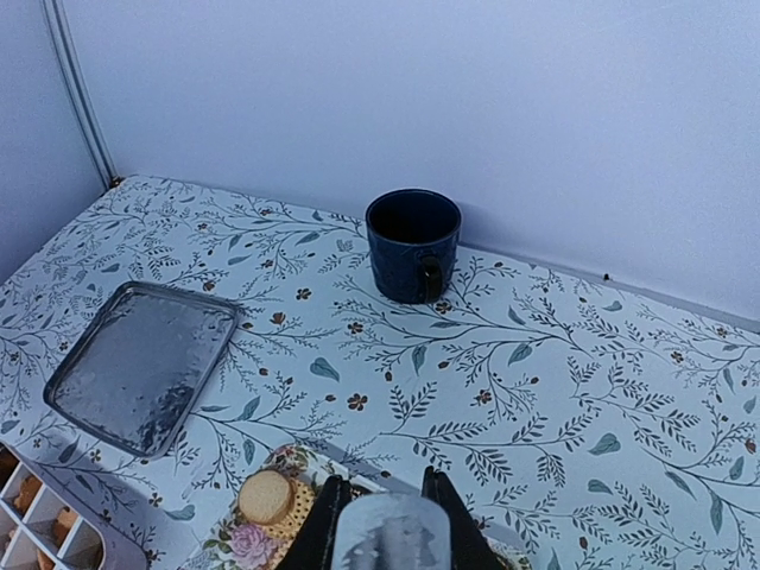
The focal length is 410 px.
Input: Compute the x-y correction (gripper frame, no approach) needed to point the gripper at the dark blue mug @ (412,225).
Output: right 33 millimetres, then down 37 millimetres
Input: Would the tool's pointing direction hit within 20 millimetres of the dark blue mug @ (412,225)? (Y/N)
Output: N
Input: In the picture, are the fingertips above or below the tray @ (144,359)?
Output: below
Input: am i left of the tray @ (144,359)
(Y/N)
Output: N
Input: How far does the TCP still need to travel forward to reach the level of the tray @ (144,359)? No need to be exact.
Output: approx. 232 millimetres
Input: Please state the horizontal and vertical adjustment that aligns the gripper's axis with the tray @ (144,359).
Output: left 242 millimetres, then down 137 millimetres
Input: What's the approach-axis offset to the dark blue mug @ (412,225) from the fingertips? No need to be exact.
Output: approx. 341 millimetres
